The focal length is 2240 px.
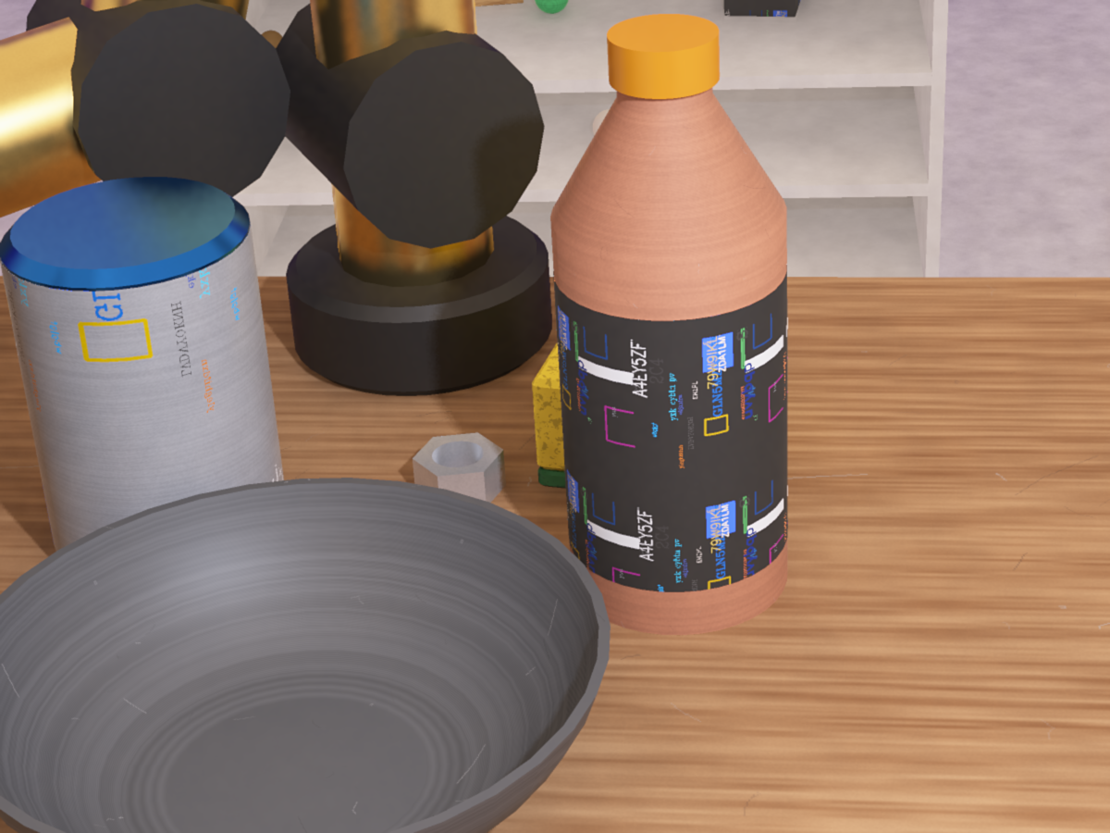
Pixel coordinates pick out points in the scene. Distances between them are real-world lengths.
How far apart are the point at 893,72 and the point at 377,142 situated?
183.1 cm

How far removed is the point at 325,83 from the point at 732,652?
0.814 feet

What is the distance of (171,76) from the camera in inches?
28.93

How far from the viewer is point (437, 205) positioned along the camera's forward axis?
760 millimetres

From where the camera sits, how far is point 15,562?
0.707m

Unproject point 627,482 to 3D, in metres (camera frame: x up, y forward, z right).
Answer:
(-0.019, 0.631, 0.020)

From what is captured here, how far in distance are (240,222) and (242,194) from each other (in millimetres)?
2001

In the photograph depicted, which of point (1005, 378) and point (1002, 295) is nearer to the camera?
point (1005, 378)

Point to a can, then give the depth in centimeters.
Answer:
[140, 348], 64.2 centimeters

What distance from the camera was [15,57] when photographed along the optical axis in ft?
2.408

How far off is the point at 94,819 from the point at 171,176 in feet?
0.828

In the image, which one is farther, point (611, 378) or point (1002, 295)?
point (1002, 295)

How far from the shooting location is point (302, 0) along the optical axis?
9.260 feet

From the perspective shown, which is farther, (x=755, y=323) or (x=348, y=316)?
(x=348, y=316)

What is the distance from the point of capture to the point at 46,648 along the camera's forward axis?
0.612 m

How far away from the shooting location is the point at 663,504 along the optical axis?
631 millimetres

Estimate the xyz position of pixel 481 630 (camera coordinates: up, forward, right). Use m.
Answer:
(-0.060, 0.628, -0.021)

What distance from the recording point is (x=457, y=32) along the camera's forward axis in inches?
29.58
